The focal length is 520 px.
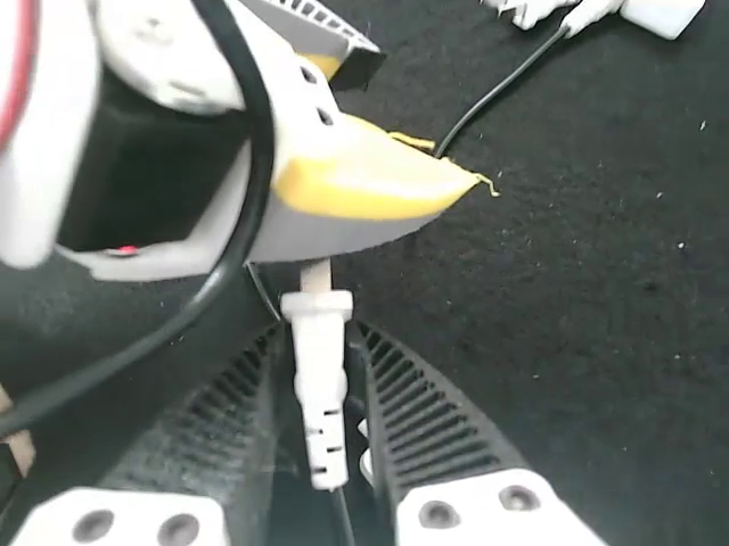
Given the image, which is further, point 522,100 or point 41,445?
point 522,100

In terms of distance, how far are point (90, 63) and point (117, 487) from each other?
0.195 feet

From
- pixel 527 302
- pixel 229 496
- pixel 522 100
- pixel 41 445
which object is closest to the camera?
pixel 229 496

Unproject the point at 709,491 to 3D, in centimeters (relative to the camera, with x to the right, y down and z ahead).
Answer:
(11.6, 7.5, 17.0)

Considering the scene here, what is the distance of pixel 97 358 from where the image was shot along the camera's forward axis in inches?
6.84

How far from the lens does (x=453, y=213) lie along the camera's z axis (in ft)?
0.66

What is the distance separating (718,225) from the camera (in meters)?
0.21

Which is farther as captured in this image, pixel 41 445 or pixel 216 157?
pixel 41 445

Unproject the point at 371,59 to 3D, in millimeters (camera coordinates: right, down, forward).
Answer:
(4, -57, 143)

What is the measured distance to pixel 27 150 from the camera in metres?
0.06

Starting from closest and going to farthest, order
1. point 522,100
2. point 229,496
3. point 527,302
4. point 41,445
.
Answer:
1. point 229,496
2. point 41,445
3. point 527,302
4. point 522,100

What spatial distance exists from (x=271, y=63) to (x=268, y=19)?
0.05 meters

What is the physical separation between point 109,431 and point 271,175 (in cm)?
12.9

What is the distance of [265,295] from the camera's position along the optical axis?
7.30 inches

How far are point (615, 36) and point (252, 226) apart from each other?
237 millimetres

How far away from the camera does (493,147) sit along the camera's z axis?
0.706 ft

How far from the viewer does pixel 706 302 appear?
0.20 m

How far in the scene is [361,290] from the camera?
18.8 cm

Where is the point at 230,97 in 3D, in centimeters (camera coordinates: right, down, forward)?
(-1.7, -2.3, 6.9)

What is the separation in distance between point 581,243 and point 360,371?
12.6 centimetres

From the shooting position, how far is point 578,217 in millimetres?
206

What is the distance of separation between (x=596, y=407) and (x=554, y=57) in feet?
0.51

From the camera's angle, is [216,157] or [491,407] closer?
[216,157]
